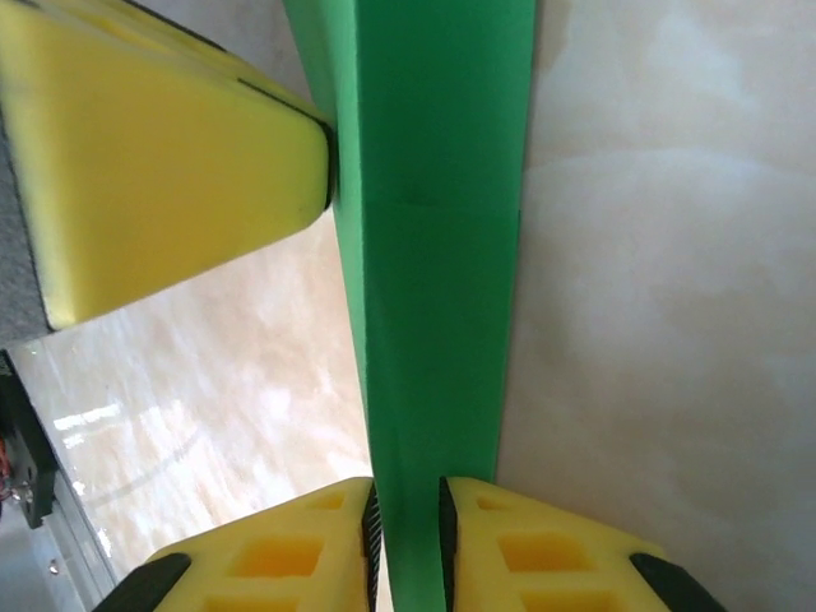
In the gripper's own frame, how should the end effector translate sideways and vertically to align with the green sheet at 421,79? Right: 0.1 centimeters, then up: 7.1 centimeters
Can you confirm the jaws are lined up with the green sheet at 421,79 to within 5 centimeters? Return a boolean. False
